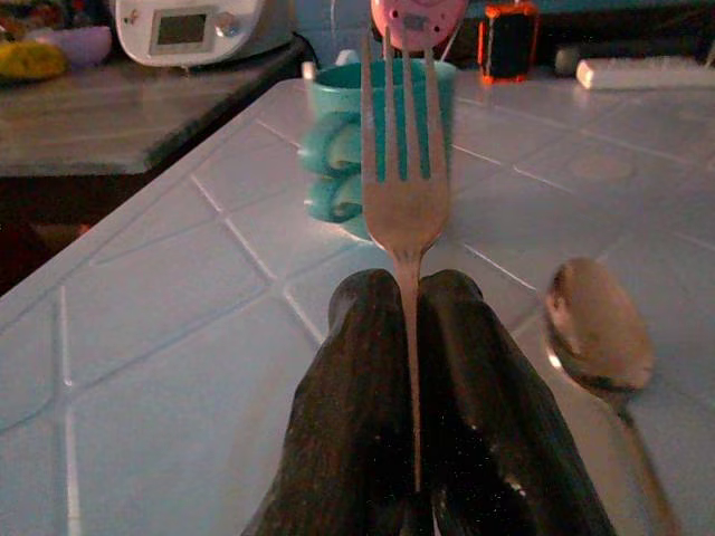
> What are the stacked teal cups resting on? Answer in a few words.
A tiled countertop
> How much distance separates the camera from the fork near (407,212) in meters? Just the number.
0.111
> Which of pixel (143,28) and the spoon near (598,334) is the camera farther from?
pixel (143,28)
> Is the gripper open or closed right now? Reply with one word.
Closed
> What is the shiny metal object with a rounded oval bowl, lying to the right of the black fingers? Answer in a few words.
A metal spoon
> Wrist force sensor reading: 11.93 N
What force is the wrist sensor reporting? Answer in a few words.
11.93 N
